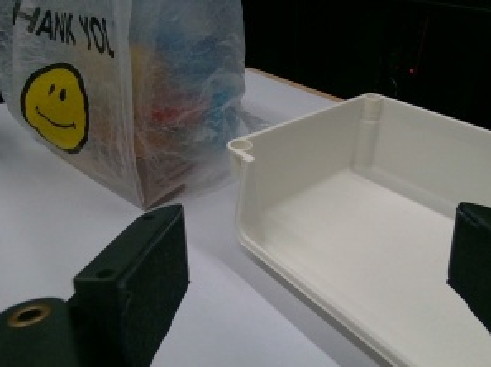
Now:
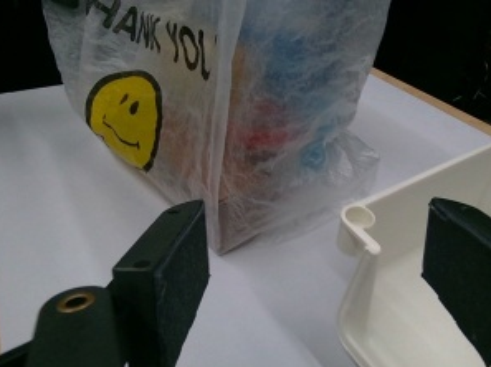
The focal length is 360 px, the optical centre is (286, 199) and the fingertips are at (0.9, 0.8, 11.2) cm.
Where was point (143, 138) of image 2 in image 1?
[76, 117]
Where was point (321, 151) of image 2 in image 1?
[219, 115]
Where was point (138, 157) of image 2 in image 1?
[73, 136]
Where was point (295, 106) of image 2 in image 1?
[184, 71]
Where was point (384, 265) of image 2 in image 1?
[277, 201]
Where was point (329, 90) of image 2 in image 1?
[209, 58]
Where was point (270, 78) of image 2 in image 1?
[160, 50]
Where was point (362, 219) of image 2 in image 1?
[243, 146]
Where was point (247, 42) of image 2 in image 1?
[138, 24]
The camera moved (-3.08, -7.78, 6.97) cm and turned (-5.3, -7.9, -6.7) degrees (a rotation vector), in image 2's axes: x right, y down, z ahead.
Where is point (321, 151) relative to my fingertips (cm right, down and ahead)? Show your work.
Match in image 1: (219, 115)
Lens distortion: small
Without the rotation = (219, 115) rotated by (5.3, 7.9, 6.7) degrees = (280, 76)
Disparity in y = 76 - 151 = -75 px
Pixels from centre = 76 - 199 = -123 px
Depth = (focal length · move down - pixels from centre · move ahead) / disparity = (360 · (-7.78) - (-123) · 6.97) / (-75) = (-2800.8 - (-857.31)) / (-75) = -1943.49 / (-75) = 25.9 cm
Right of the camera = (x - centre x) · depth / focal length = (321 - 286) · 25.9 / 360 = 2.5 cm
Down from the camera = (y - centre y) · depth / focal length = (151 - 199) · 25.9 / 360 = -3.5 cm
Offset = (right, down, depth) - fingertips = (2.5, -3.5, 25.9) - (0.9, 0.8, 11.2) = (1.6, -4.3, 14.7) cm
Would the fingertips close on that exact spot? no
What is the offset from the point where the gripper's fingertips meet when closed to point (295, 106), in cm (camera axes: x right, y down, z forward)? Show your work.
Match in image 1: (184, 71)
Lens distortion: small
Without the rotation = (184, 71) rotated by (5.3, 7.9, 6.7) degrees = (251, 28)
Disparity in y = 28 - 106 = -78 px
Pixels from centre = 28 - 199 = -171 px
Depth = (focal length · move down - pixels from centre · move ahead) / disparity = (360 · (-7.78) - (-171) · 6.97) / (-78) = (-2800.8 - (-1191.87)) / (-78) = -1608.93 / (-78) = 20.6 cm
Right of the camera = (x - centre x) · depth / focal length = (295 - 286) · 20.6 / 360 = 0.5 cm
Down from the camera = (y - centre y) · depth / focal length = (106 - 199) · 20.6 / 360 = -5.3 cm
Offset = (right, down, depth) - fingertips = (0.5, -5.3, 20.6) - (0.9, 0.8, 11.2) = (-0.4, -6.1, 9.4) cm
Would the fingertips close on that exact spot? no
